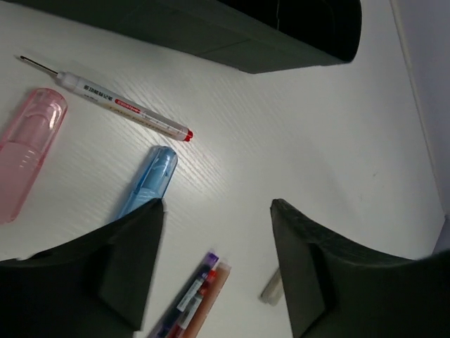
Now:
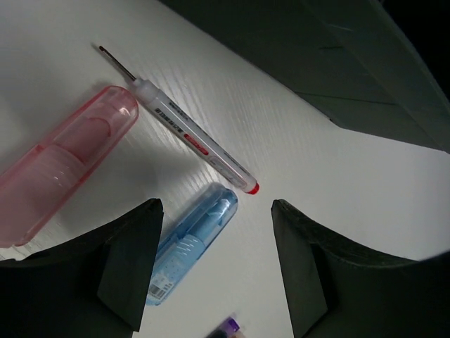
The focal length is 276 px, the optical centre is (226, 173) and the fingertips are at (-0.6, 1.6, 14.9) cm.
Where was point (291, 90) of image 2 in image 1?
[191, 54]
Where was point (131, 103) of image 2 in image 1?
[58, 97]
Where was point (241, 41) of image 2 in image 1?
[127, 26]
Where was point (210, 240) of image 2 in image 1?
[163, 189]
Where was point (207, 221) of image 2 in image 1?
[154, 174]
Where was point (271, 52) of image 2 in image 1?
[149, 28]
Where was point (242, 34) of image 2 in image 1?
[122, 21]
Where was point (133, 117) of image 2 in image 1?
[63, 107]
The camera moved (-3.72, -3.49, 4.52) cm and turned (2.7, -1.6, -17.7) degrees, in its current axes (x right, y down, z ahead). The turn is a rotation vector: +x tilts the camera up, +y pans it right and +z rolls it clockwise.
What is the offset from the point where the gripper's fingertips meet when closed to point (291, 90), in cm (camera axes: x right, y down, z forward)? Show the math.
Match in image 1: (191, 54)
Lens distortion: small
Without the rotation = (191, 54) rotated by (-2.7, 1.6, 17.7) degrees = (234, 65)
Parallax in x = 234 − 291 = -57 px
Pixels from centre = 234 − 226 = 8 px
Depth = (focal length × move right − pixels from centre × move ahead) / parallax = (276 × (-3.72) − 8 × 4.52) / (-57) = (-1026.72 − 36.16) / (-57) = -1062.88 / (-57) = 18.6 cm
Right of the camera = (x − centre x) × depth / focal length = (291 − 226) × 18.6 / 276 = 4.4 cm
Down from the camera = (y − centre y) × depth / focal length = (90 − 173) × 18.6 / 276 = -5.6 cm
From the fingertips = (right, down, depth) − fingertips = (4.4, -5.6, 18.6) − (-0.6, 1.6, 14.9) = (5.0, -7.2, 3.7) cm
Between the fingers? no
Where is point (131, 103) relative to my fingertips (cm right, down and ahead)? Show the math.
Match in image 1: (58, 97)
Lens distortion: small
Without the rotation = (58, 97) rotated by (-2.7, 1.6, 17.7) degrees = (99, 67)
Parallax in y = 67 − 103 = -36 px
Pixels from centre = 67 − 173 = -106 px
Depth = (focal length × move down − pixels from centre × move ahead) / parallax = (276 × (-3.49) − (-106) × 4.52) / (-36) = (-963.24 − (-479.12)) / (-36) = -484.12 / (-36) = 13.4 cm
Right of the camera = (x − centre x) × depth / focal length = (131 − 226) × 13.4 / 276 = -4.6 cm
Down from the camera = (y − centre y) × depth / focal length = (103 − 173) × 13.4 / 276 = -3.4 cm
From the fingertips = (right, down, depth) − fingertips = (-4.6, -3.4, 13.4) − (-0.6, 1.6, 14.9) = (-4.0, -5.0, -1.5) cm
Between the fingers? no
